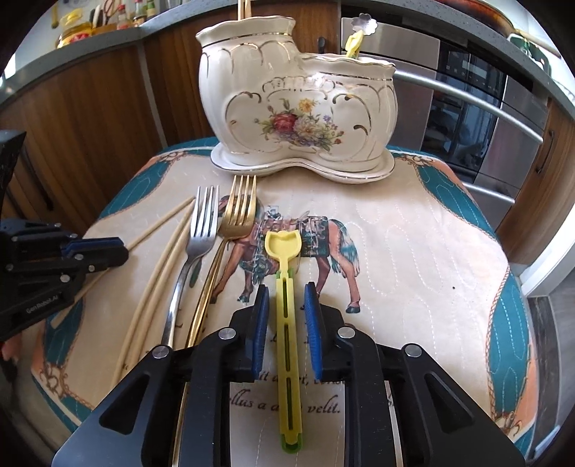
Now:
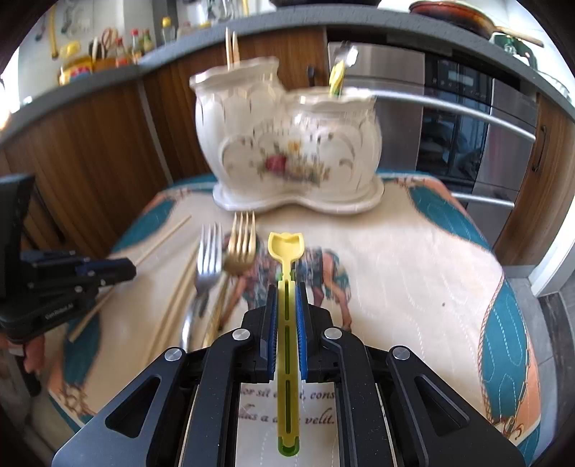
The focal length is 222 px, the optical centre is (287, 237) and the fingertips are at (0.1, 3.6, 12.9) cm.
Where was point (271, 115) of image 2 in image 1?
[283, 72]
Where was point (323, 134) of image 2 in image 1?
[339, 94]
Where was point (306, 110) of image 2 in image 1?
[321, 71]
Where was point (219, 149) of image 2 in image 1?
[223, 104]
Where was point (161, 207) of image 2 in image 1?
[154, 169]
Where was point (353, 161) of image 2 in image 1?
[368, 127]
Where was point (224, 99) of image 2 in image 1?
[233, 52]
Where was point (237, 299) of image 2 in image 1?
[232, 267]
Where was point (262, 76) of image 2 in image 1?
[276, 33]
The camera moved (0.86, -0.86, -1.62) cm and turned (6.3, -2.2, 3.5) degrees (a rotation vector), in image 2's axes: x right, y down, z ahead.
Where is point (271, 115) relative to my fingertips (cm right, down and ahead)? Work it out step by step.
Same point in image 1: (283, 72)
Lens distortion: significant, but it mostly cancels in the depth
With the camera's turn undone = (283, 72) rotated by (-6.3, 2.2, -3.5) degrees = (283, 108)
Parallax in x = 283 − 271 = 12 px
Pixels from centre = 283 − 287 = -4 px
Depth = (focal length × move right − pixels from centre × move ahead) ÷ parallax = (222 × 0.86 − (-4) × (-1.62)) ÷ 12 = (190.92 − 6.48) ÷ 12 = 184.44 ÷ 12 = 15.4 cm
Right of the camera ≈ -1.3 cm
Down from the camera ≈ -9.5 cm
Offset = (right, down, depth) − fingertips = (-1.3, -9.5, 15.4) − (0.1, 3.6, 12.9) = (-1.4, -13.1, 2.5) cm
Is that point where the fingertips would close? no
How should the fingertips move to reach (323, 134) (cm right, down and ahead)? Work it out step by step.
Same point in image 1: (339, 94)
Lens distortion: too large to triangulate
Depth ≈ 15.4 cm
Right of the camera ≈ 2.7 cm
Down from the camera ≈ -7.8 cm
Offset = (right, down, depth) − fingertips = (2.7, -7.8, 15.4) − (0.1, 3.6, 12.9) = (2.6, -11.4, 2.5) cm
Is that point where the fingertips would close? no
